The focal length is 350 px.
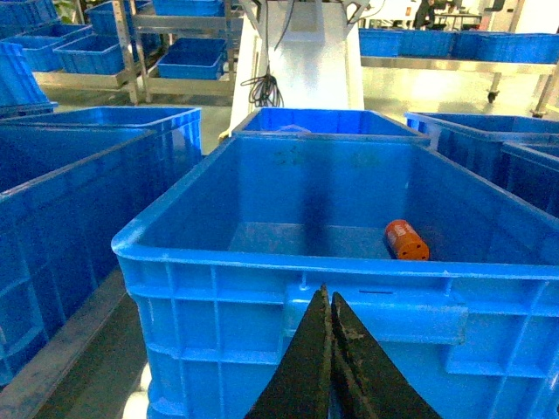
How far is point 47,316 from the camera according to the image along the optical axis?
1.121ft

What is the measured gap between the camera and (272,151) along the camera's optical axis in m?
0.59

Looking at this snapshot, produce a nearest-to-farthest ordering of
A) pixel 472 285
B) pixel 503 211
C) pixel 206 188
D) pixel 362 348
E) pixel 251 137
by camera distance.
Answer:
pixel 362 348 < pixel 472 285 < pixel 503 211 < pixel 206 188 < pixel 251 137

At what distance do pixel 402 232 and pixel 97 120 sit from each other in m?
0.93

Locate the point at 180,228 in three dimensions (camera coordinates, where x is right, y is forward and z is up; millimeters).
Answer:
(-94, 309, -10)

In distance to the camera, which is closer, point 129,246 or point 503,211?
point 129,246

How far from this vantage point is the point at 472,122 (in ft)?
3.39

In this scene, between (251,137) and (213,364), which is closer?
(213,364)

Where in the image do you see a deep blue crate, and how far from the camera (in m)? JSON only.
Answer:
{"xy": [261, 261], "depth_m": 0.196}

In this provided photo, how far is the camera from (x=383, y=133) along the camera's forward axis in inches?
34.12

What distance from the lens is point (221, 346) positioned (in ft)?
0.75

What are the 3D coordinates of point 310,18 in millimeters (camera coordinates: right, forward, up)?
(79, 1152, 658)

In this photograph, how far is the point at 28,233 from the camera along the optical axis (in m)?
0.31

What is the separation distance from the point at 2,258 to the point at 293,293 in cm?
25.3

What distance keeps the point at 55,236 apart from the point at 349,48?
4.120ft

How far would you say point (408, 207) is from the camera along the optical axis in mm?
600

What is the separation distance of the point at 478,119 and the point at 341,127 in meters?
0.41

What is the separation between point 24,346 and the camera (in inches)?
12.10
